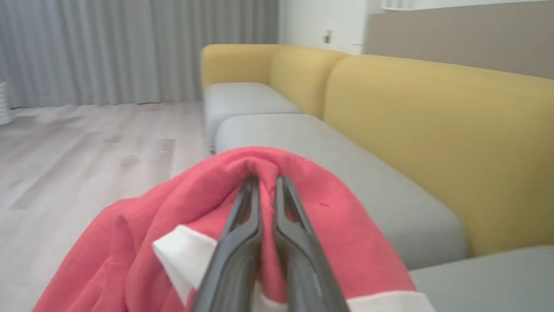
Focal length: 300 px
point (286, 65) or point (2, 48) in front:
point (286, 65)
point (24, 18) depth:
2.9 m
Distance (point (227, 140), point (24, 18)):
3.2 m
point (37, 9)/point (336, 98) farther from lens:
point (37, 9)
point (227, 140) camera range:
1.3 m
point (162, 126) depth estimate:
2.7 m
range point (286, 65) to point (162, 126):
1.3 m
